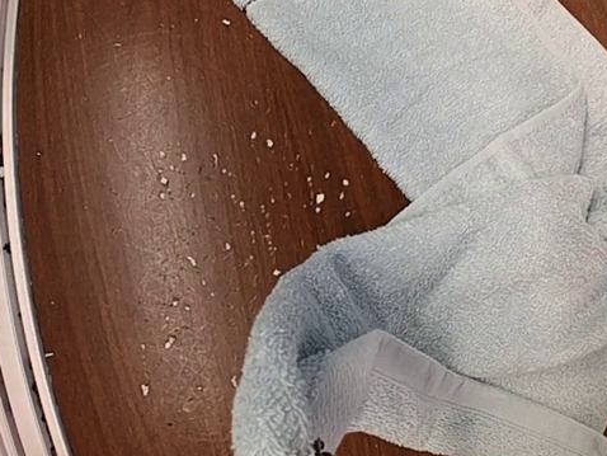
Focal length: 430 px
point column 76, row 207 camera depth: 23 centimeters
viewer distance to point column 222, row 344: 22 centimeters
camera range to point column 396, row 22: 23 centimeters
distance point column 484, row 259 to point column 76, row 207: 23 centimeters
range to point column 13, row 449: 22 centimeters
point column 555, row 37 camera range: 22 centimeters
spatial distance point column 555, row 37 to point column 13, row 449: 45 centimeters
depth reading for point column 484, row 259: 20 centimeters
